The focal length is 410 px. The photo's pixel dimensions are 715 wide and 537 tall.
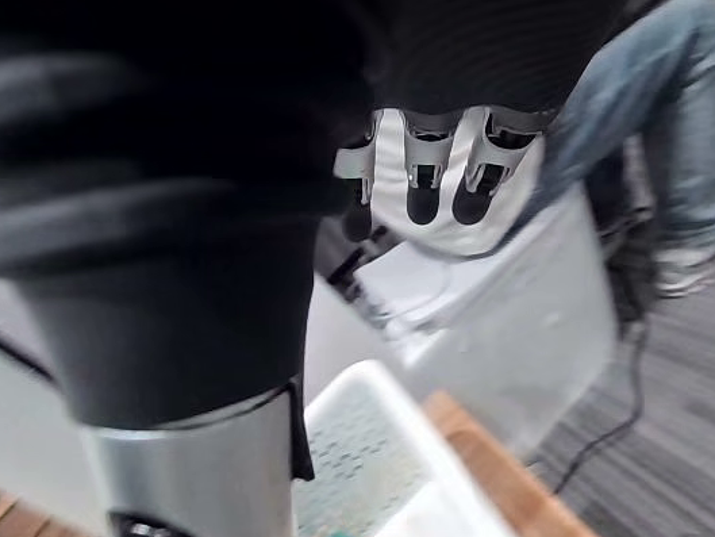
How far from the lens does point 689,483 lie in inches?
23.27

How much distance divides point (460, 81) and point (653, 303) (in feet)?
3.058

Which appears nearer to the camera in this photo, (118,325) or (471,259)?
(118,325)

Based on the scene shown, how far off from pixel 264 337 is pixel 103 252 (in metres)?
0.054

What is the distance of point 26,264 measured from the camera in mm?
63

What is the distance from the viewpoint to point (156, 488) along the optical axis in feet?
0.340

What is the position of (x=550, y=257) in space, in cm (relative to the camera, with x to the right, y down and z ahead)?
(35.3, -1.9, 73.4)

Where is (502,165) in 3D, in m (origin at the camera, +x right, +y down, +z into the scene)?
(0.070, -0.049, 0.198)

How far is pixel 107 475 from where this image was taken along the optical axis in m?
0.107

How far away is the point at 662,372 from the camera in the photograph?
0.737m

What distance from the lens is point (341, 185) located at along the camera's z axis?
0.266 feet

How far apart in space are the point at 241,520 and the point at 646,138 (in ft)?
2.986

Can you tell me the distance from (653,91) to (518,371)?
0.522 metres

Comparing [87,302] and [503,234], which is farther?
[503,234]

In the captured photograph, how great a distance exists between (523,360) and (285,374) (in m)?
0.738

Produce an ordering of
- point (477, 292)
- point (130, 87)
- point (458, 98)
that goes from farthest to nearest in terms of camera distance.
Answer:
point (477, 292) → point (458, 98) → point (130, 87)

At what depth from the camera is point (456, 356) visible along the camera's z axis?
2.310 ft

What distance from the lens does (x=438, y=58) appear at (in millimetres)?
139

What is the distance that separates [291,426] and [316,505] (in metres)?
0.362

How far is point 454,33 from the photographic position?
0.129m

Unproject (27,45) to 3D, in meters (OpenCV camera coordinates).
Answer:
(-0.043, -0.029, 0.057)

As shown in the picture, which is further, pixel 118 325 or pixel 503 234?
pixel 503 234

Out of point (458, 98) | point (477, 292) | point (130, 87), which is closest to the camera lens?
point (130, 87)
